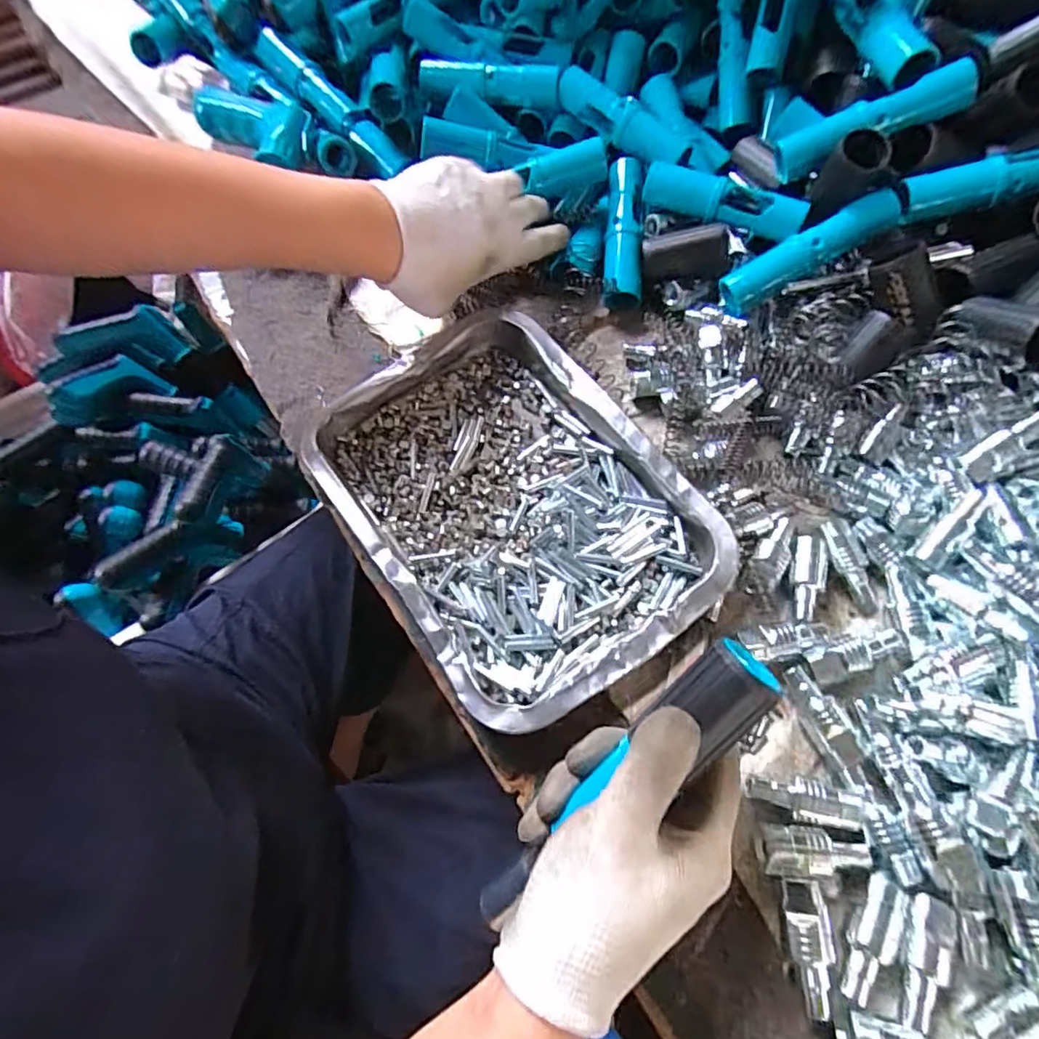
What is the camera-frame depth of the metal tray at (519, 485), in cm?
36.3
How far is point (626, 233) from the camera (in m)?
0.432
